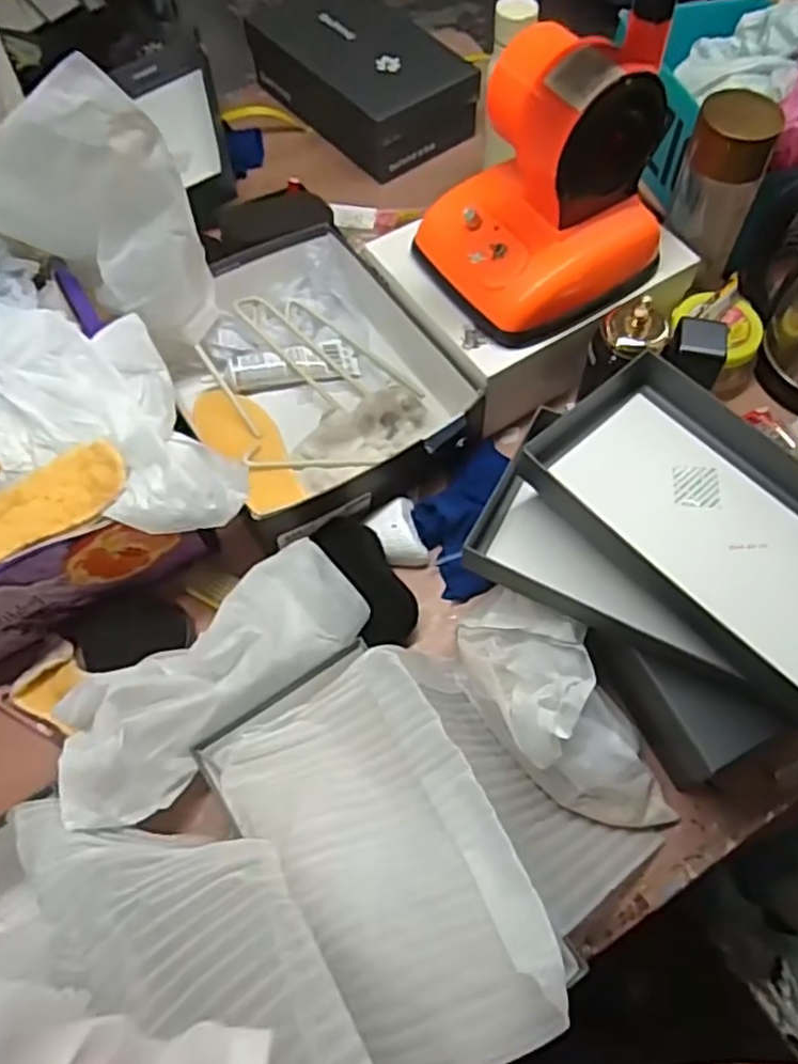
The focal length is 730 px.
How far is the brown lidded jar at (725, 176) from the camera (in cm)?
79.9
